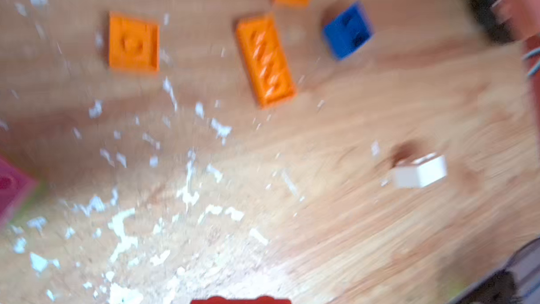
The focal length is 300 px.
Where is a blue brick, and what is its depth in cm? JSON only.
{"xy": [346, 31], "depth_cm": 26.4}
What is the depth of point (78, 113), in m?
0.202
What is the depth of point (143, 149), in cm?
21.7
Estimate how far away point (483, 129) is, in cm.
36.7
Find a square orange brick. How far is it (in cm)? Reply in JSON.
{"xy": [135, 35], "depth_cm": 20.8}
